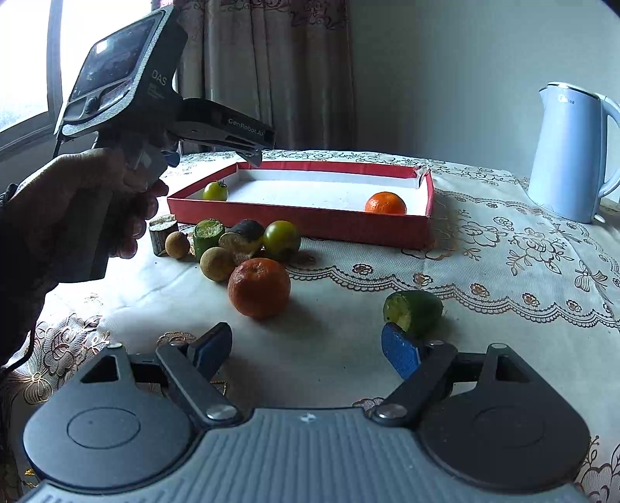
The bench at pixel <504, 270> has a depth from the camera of 23.0cm.
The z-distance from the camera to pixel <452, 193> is 40.1cm.
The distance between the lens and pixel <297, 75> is 101.5cm.
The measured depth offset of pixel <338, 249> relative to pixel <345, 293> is 5.6cm.
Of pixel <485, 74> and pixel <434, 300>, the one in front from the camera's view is pixel <434, 300>.
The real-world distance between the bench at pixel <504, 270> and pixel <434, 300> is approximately 12.1cm.
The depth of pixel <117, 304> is 20.6cm.
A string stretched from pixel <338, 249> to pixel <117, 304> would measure 20.8cm.
